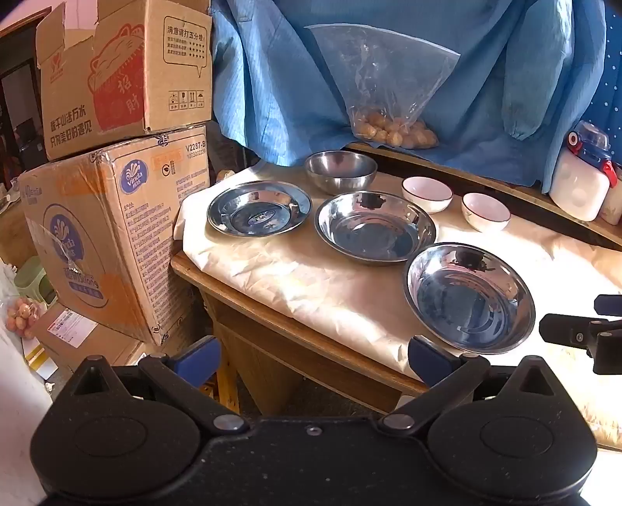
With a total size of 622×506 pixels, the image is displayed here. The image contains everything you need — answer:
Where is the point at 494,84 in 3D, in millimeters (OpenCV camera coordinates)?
(325, -327, 363)

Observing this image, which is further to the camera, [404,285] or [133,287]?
[133,287]

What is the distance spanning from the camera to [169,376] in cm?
7.6

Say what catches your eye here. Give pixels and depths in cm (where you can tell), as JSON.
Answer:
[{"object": "blue lid", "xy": [588, 144]}, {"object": "blue cloth", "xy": [278, 84], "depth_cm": 42.6}, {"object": "steel bowl", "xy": [341, 171]}]

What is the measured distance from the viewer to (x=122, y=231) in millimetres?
288

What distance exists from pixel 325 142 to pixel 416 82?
0.225 meters

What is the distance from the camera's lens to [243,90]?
1.296 feet

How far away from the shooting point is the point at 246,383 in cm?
65.4

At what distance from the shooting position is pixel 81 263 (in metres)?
0.340

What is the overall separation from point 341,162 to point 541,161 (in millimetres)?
379

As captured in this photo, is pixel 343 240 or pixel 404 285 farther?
pixel 343 240

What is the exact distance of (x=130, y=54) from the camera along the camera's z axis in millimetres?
227

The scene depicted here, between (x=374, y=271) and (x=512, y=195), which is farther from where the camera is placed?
(x=512, y=195)

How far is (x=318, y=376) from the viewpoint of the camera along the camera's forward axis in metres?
0.344

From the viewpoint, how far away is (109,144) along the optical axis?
0.294 meters

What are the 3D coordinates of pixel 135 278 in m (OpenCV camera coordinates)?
(-0.228, 0.014, 0.322)

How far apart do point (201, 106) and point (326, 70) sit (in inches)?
9.34

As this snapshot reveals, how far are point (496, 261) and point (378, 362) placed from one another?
208 millimetres
